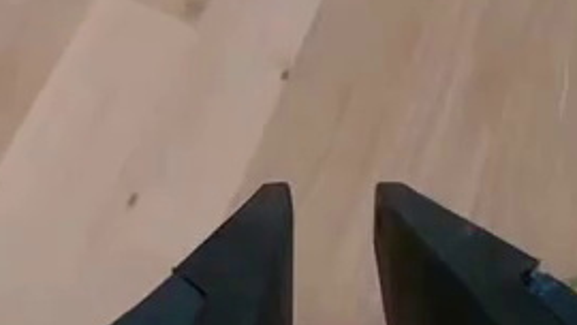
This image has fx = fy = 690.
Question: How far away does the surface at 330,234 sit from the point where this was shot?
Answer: around 28.8 cm

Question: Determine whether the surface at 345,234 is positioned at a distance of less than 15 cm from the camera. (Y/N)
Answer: N

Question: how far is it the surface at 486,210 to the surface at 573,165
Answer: around 4.7 cm

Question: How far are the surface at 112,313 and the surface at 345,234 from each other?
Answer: around 9.7 cm

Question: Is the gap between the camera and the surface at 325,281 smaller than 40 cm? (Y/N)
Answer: Y

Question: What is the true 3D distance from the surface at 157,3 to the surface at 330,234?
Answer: around 12.8 cm

